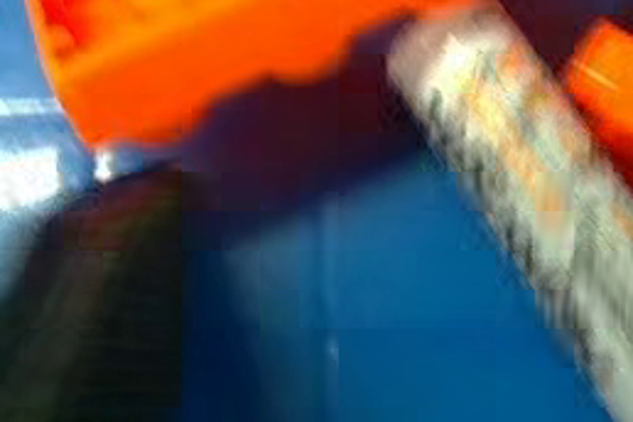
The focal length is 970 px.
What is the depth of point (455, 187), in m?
0.10
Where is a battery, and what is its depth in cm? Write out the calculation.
Location: (572, 234)
Opposite edges: (516, 264), (629, 190)
Apparent size = sqrt((629 - 516)^2 + (264 - 190)^2) = 135 px
Actual size ≈ 1.3 cm
Distance from the camera = focal length * actual size / apparent size = 970 * 1.3 / 135 = 9.3 cm
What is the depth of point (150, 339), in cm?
7.7
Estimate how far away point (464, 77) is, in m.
0.09
